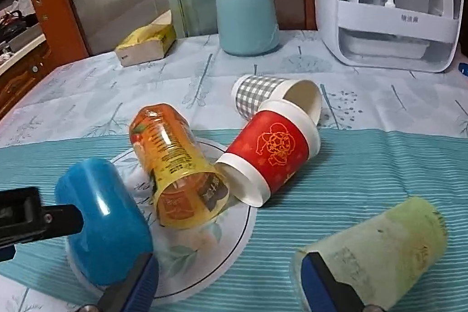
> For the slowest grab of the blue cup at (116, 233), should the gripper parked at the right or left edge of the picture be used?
right
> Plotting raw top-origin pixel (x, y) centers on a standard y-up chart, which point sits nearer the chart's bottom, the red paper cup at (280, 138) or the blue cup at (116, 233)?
the red paper cup
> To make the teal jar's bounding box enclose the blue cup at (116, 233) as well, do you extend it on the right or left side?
left
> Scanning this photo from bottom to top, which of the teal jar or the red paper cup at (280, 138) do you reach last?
the teal jar
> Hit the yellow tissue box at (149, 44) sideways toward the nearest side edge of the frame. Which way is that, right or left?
left
